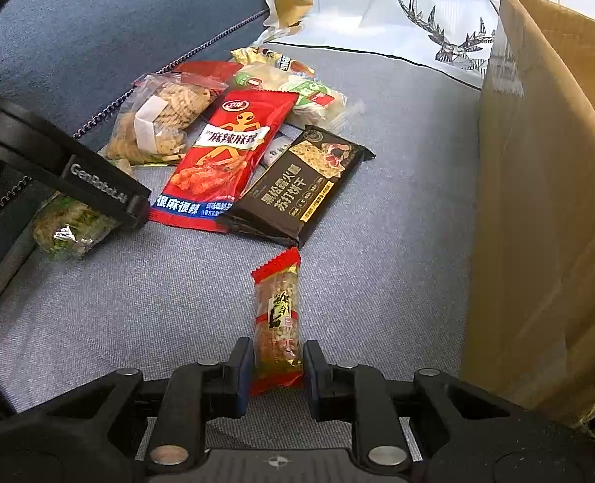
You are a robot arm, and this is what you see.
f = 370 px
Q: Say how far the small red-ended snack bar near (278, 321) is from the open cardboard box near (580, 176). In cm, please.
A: 12.2 cm
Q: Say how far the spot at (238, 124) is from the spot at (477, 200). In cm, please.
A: 18.0 cm
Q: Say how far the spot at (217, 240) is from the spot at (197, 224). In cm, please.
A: 1.9 cm
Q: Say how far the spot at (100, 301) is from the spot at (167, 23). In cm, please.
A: 27.4 cm
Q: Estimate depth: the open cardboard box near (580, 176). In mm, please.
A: 76 mm
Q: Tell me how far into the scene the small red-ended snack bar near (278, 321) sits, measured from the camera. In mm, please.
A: 150 mm
